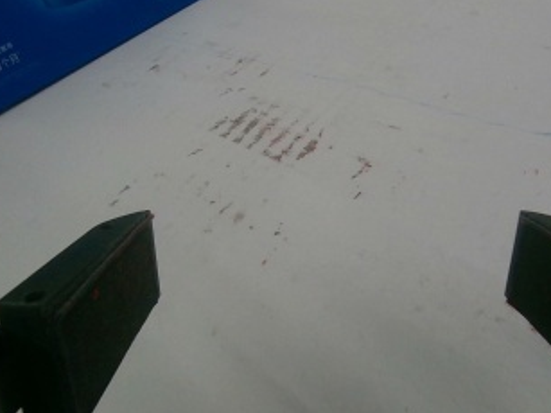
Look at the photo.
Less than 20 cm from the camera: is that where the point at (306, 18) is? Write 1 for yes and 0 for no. 0
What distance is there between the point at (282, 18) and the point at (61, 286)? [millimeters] 320 mm or so.
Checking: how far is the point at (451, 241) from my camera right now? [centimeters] It's about 15.4 cm away.
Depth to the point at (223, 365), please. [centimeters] 14.1 cm, roughly.
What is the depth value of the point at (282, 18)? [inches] The point at (282, 18) sits about 13.0 in away.
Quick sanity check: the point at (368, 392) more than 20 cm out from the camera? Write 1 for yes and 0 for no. 0
